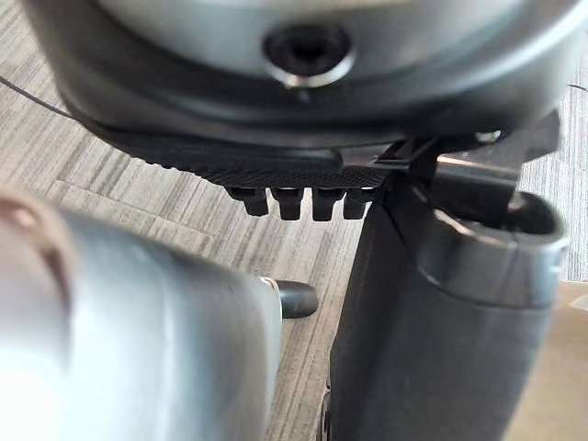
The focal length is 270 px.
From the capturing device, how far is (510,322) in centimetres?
4.7

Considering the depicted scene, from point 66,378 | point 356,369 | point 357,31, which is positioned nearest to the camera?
point 357,31

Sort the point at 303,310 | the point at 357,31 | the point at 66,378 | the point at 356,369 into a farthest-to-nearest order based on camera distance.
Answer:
1. the point at 303,310
2. the point at 66,378
3. the point at 356,369
4. the point at 357,31

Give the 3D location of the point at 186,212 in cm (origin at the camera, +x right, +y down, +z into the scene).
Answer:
(-23.9, -4.6, 55.4)

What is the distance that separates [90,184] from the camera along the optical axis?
54.1 centimetres

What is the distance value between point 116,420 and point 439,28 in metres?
0.151

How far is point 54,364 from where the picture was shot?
8.9 centimetres

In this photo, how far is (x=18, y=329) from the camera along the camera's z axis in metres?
0.086

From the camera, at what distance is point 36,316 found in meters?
0.092

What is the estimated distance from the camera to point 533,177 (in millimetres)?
713

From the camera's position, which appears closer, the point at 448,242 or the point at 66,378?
the point at 448,242

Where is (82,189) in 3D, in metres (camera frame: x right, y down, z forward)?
(-0.438, -0.090, 0.538)

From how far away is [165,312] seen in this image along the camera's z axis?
10.6 cm

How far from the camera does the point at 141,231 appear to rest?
53.8cm

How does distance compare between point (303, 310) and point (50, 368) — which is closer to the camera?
point (50, 368)

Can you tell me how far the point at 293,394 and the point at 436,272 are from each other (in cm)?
55.7

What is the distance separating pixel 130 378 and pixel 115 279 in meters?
0.052

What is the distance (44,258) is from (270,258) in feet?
1.491

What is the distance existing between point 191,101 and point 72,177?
663 millimetres

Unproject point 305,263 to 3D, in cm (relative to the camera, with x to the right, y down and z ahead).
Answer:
(-0.1, 5.8, 57.0)

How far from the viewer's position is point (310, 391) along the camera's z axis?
0.524 metres

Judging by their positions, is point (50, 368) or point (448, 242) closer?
point (448, 242)
